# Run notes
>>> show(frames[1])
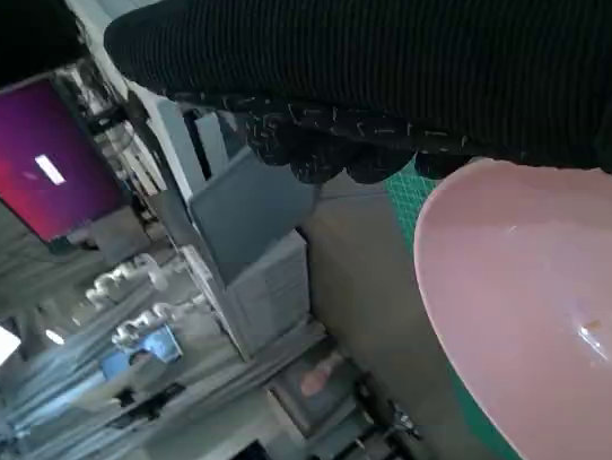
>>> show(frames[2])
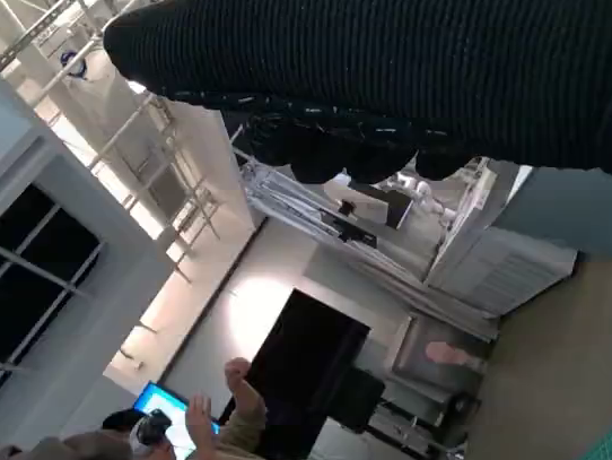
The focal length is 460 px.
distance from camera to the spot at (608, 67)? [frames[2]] 5.3 centimeters
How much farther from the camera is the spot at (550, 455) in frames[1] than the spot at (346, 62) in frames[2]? 13.1 centimeters
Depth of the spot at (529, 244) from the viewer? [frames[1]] 19.9 centimeters
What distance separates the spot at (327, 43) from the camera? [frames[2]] 6.8 centimeters
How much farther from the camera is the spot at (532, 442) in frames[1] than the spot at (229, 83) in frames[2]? 12.5 centimeters
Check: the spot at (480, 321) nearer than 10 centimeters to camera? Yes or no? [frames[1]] no
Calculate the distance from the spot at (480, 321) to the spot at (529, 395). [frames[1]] 4.1 centimeters
